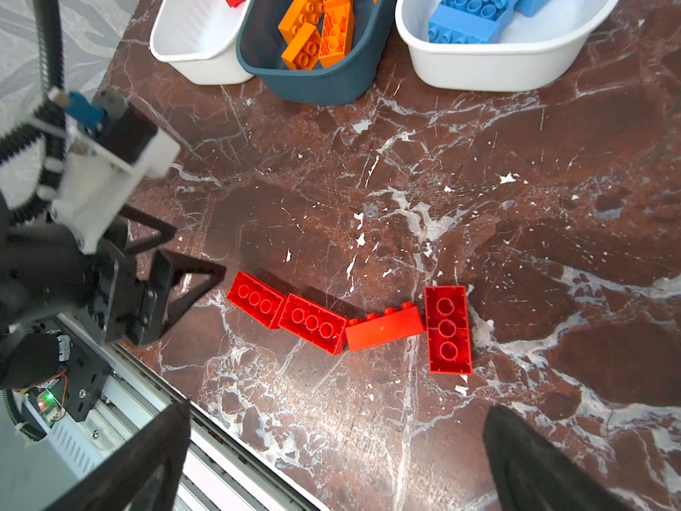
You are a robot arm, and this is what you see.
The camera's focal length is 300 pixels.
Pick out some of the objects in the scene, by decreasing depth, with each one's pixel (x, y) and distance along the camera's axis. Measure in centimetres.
- orange toy brick: [302, 53]; 35.9 cm
- orange toy brick: [338, 27]; 34.9 cm
- red toy brick: [253, 296]; 31.2 cm
- blue toy brick: [448, 25]; 28.8 cm
- red toy brick: [324, 328]; 27.8 cm
- red toy brick: [395, 325]; 24.5 cm
- red toy brick: [448, 328]; 24.3 cm

